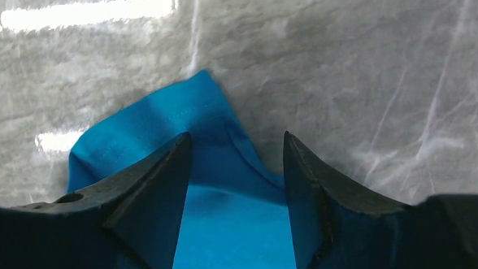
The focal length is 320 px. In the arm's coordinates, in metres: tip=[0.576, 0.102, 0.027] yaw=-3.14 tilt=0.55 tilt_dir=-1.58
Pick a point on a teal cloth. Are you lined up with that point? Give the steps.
Teal cloth: pixel (234, 252)
Going straight down, the gripper lands at: (236, 139)
Error right in the picture ~ -0.002 m
Error up in the picture ~ -0.071 m
Picture right, in the arm's axes = (cos(yaw), sin(yaw)) = (cos(-3.14), sin(-3.14)) = (-1.000, -0.002)
Picture up, in the arm's axes = (-sin(yaw), cos(yaw)) = (0.002, -1.000)
Move = error right * picture right + error up * picture up = -0.002 * (-1.000, -0.002) + (-0.071) * (0.002, -1.000) = (0.002, 0.071) m
New position = tip + move = (0.576, 0.102) + (0.002, 0.071) = (0.578, 0.173) m
Length of the move = sqrt(0.002**2 + 0.071**2) = 0.071 m
Lined up (within 0.02 m)? 0.071 >= 0.02, so no
